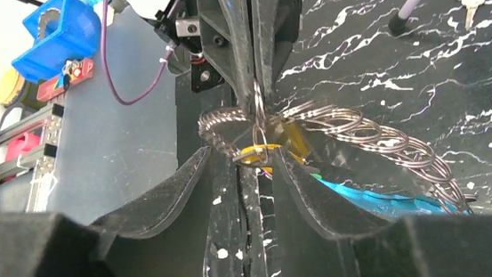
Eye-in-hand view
**Question:** Measuring x from the photo's centre, increasing to the right, is the silver key at (471, 0)'s horizontal error positive or negative?
**Answer:** Positive

**Question:** If the camera pans left, will the silver key at (471, 0) drift toward the middle of the frame?
**Answer:** No

